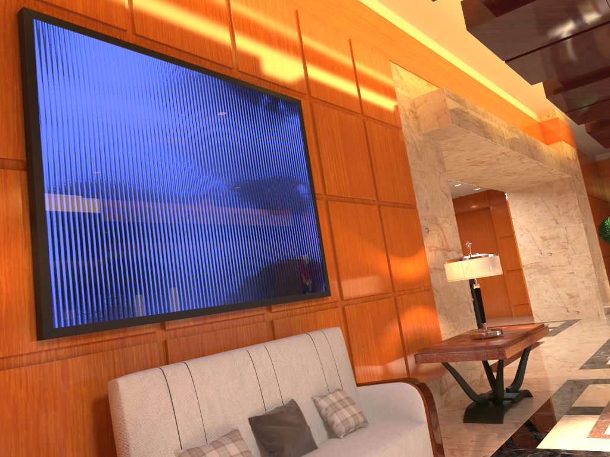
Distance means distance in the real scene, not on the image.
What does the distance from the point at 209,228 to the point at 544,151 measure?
7768mm

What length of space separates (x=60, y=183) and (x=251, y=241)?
118 centimetres

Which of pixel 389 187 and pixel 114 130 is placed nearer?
pixel 114 130

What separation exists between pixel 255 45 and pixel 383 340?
2.45 metres

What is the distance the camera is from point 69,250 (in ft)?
7.42

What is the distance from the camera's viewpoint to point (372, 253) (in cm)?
436

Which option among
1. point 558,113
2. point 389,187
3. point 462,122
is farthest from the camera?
point 558,113

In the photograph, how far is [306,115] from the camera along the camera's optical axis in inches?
159

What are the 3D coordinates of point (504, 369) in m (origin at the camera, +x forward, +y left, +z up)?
(6.14, -2.33, -1.88)

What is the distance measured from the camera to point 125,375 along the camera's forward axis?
2163mm

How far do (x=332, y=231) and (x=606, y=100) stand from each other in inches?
227

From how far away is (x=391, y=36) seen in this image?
5.76 metres

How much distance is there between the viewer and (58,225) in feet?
7.36

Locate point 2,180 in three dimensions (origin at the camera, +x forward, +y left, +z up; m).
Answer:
(2.16, 1.24, 0.11)

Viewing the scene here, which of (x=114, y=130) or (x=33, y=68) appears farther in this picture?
(x=114, y=130)

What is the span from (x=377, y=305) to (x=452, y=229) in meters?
2.10

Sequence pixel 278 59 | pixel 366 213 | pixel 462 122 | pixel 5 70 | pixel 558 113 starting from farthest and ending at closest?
pixel 558 113, pixel 462 122, pixel 366 213, pixel 278 59, pixel 5 70

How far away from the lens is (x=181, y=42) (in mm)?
3152

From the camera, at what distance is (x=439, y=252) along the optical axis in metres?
5.54

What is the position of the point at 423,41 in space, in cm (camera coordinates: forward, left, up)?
(657, -147, 206)

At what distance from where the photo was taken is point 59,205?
2.27m

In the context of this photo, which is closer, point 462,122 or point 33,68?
point 33,68

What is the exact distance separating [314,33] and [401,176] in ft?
5.26
